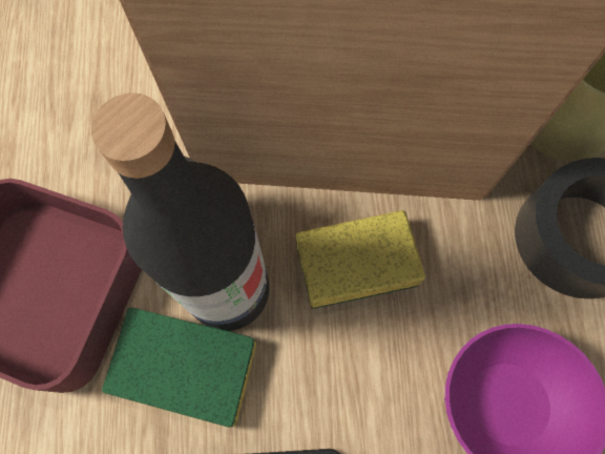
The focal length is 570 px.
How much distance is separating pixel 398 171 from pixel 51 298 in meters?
0.327

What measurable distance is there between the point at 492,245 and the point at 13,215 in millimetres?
445

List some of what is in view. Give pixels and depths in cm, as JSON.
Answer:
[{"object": "bottle", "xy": [183, 217], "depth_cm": 28.0}, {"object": "sponge", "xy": [181, 367], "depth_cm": 46.1}]

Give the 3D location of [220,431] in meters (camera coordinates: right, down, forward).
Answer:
(-0.069, 0.170, 0.469)

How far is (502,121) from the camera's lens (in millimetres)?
397

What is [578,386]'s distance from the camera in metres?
0.459

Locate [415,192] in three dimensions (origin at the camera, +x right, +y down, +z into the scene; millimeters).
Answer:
(101, -31, 527)

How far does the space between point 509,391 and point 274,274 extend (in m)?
0.215

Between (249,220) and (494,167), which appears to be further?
(494,167)

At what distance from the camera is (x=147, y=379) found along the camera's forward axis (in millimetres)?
458

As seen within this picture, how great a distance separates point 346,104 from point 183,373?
0.816 ft

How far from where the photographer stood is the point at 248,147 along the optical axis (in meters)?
0.464

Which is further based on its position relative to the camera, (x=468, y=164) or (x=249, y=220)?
(x=468, y=164)

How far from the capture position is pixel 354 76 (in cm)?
35.8

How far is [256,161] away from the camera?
19.21 inches

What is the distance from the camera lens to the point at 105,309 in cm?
45.9

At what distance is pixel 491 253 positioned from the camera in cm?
51.6
